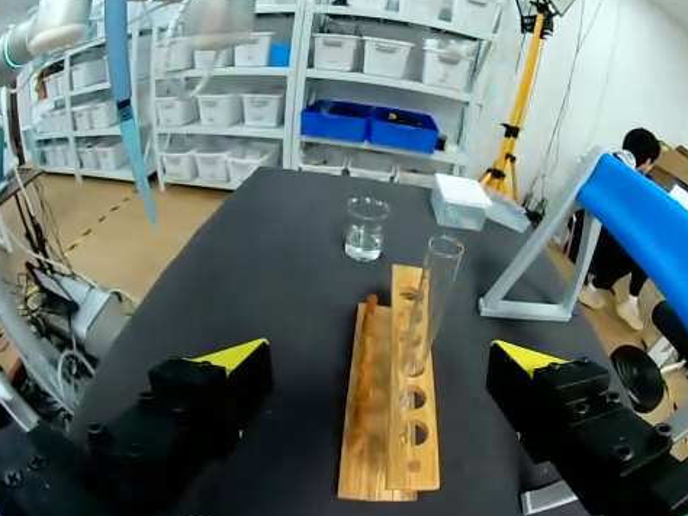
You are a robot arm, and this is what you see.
### How far away from the viewer does the test tube near column 427, row 299 sit?
1: 0.6 ft
2: 0.4 ft
1

### Given 2 ft, is pixel column 308, row 332 nearer the camera than that?
1: Yes
2: No
1

### Could you estimate how far pixel column 141, row 84 is from the camera?
1: 0.8 ft
2: 6.0 ft
3: 1.5 ft
4: 3.0 ft
2

### What's the range from the camera to pixel column 521, row 155?
1: 14.8 ft
2: 7.0 ft
2

### Tell me the distance between the camera and pixel column 396, row 103.
1: 6.9 ft
2: 13.2 ft
1

### Could you check which is nearer to the camera, pixel column 312, row 74 or pixel column 343, row 381?
1: pixel column 312, row 74
2: pixel column 343, row 381
2

